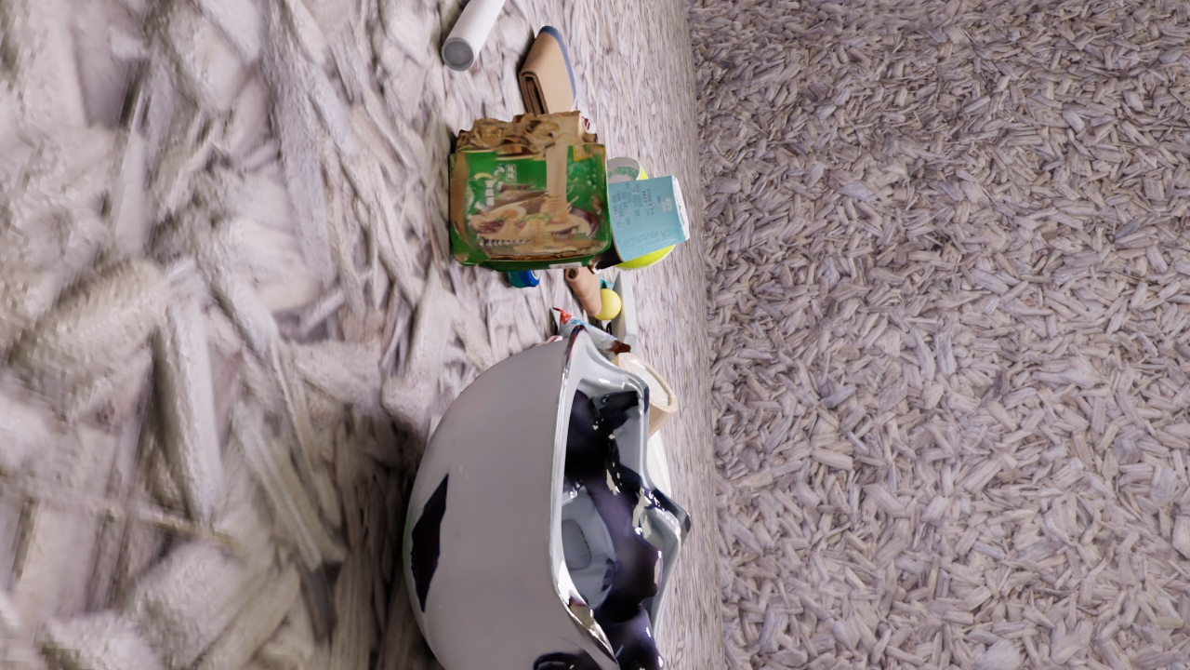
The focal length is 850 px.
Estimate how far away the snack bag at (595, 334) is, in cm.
88.2
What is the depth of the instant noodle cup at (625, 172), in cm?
114.4
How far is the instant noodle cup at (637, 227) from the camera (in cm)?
101.9
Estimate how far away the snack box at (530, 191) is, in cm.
67.9
